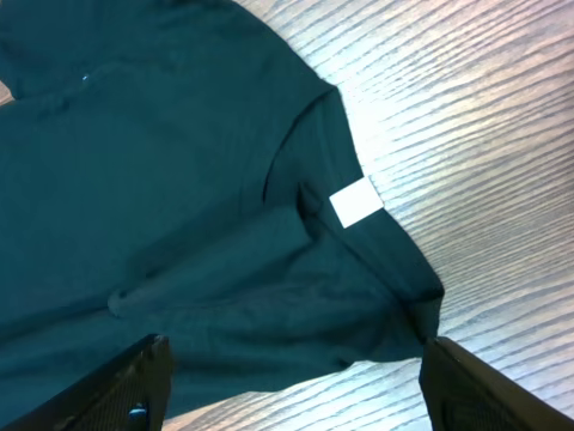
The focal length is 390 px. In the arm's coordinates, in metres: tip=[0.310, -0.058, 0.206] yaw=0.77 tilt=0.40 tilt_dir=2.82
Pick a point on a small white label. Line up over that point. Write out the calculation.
Small white label: at (355, 201)
Where the gripper would land: (349, 239)
Offset right in the image: about 0.005 m
Offset up in the image: about 0.029 m
Image right, in the arm's axes = (cos(yaw), sin(yaw)) = (cos(0.77), sin(0.77)) = (0.718, 0.696)
Image up, in the arm's axes = (-sin(yaw), cos(yaw)) = (-0.696, 0.718)
Move = offset right * image right + offset up * image up = 0.005 * (0.718, 0.696) + 0.029 * (-0.696, 0.718) = (-0.017, 0.024) m
New position = tip + move = (0.310, -0.058) + (-0.017, 0.024) = (0.293, -0.034) m
Distance to move = sqrt((-0.017)^2 + 0.024^2) = 0.029 m
Already lined up (within 0.02 m)? 0.029 >= 0.02, so no
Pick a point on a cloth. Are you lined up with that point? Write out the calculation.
Cloth: at (127, 219)
Where the gripper would land: (349, 239)
Offset right in the image: about -0.197 m
Offset up in the image: about 0.010 m
Image right, in the arm's axes = (cos(yaw), sin(yaw)) = (cos(0.77), sin(0.77)) = (0.718, 0.696)
Image up, in the arm's axes = (-sin(yaw), cos(yaw)) = (-0.696, 0.718)
Move = offset right * image right + offset up * image up = -0.197 * (0.718, 0.696) + 0.010 * (-0.696, 0.718) = (-0.148, -0.130) m
New position = tip + move = (0.310, -0.058) + (-0.148, -0.130) = (0.162, -0.188) m
Distance to move = sqrt((-0.148)^2 + (-0.130)^2) = 0.197 m
Lined up (within 0.02 m)? 0.197 >= 0.02, so no
